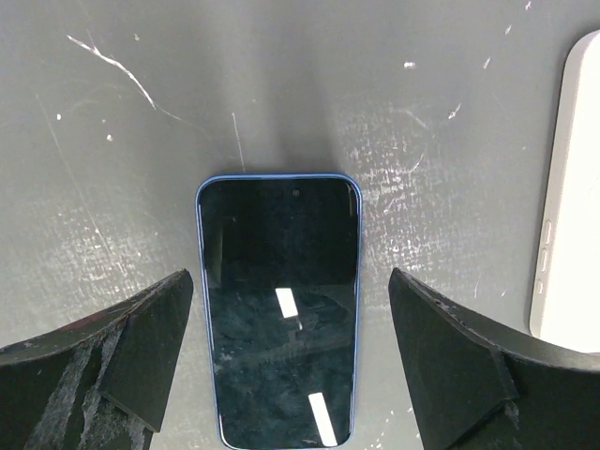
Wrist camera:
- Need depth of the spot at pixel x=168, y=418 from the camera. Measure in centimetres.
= 19.4
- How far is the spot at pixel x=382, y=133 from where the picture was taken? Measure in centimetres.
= 16.0
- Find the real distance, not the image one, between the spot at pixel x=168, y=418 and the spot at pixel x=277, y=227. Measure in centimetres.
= 12.3
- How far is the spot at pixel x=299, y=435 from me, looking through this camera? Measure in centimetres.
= 19.3
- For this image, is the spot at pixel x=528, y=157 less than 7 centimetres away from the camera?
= no
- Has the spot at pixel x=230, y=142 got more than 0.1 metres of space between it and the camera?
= yes
